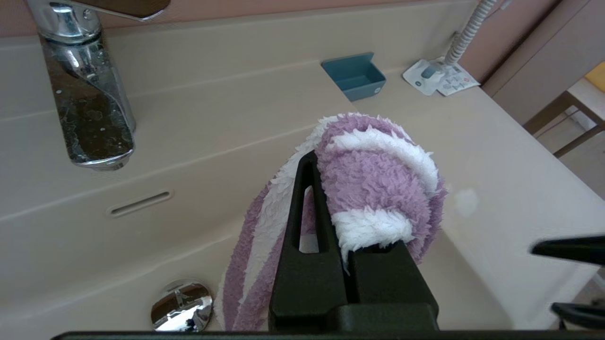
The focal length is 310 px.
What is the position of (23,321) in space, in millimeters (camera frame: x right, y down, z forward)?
(-303, 161, 338)

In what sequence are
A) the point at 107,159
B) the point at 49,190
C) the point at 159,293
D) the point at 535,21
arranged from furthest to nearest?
1. the point at 535,21
2. the point at 159,293
3. the point at 49,190
4. the point at 107,159

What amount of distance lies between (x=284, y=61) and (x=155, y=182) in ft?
0.85

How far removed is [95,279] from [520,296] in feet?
1.78

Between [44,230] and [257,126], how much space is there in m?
0.25

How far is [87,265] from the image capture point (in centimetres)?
35.9

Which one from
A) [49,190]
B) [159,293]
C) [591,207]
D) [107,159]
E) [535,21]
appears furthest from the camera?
[535,21]

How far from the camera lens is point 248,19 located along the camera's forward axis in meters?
0.40

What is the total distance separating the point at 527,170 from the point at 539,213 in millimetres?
91

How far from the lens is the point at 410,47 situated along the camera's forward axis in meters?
0.60

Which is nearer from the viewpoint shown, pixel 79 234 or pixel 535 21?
pixel 79 234

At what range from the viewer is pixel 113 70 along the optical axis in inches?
10.61

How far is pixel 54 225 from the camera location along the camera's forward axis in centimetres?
31.1

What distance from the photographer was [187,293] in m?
0.38

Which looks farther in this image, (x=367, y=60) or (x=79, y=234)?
(x=367, y=60)

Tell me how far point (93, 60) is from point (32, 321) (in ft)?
0.98

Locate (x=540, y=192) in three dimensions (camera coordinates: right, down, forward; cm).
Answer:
(40.9, 3.0, 52.0)

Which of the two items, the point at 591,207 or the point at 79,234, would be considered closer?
the point at 79,234

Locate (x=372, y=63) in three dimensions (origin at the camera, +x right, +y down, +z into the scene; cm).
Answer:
(13.1, -20.2, 56.2)

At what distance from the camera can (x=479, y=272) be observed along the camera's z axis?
0.41 meters

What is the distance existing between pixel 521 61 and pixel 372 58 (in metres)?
0.62

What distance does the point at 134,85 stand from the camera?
1.240 feet

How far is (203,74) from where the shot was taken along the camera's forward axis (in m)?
0.41
